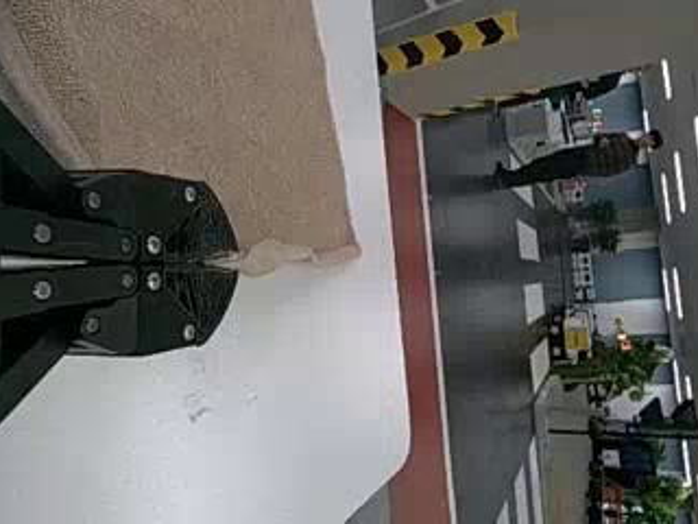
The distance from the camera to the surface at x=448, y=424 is 3.18m.
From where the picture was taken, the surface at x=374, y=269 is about 0.54m away.
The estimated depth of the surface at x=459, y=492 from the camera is 3.22m.
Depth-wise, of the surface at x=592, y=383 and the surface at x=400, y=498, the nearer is the surface at x=400, y=498.
